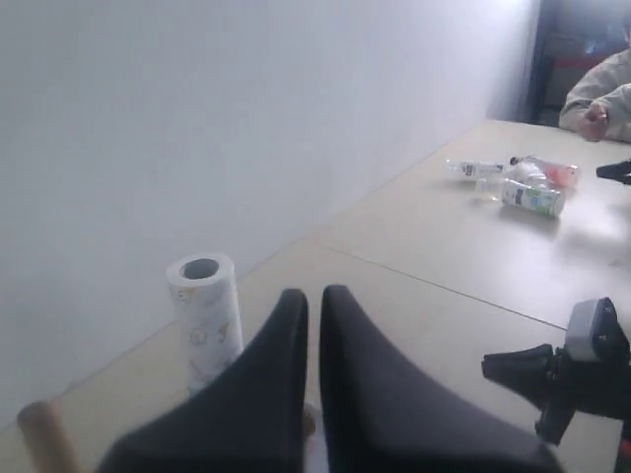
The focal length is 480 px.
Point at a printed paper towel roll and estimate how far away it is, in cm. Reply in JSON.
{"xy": [202, 285], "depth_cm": 57.2}
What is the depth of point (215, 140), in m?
0.84
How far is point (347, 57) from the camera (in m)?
1.07
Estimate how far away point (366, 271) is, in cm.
100.9
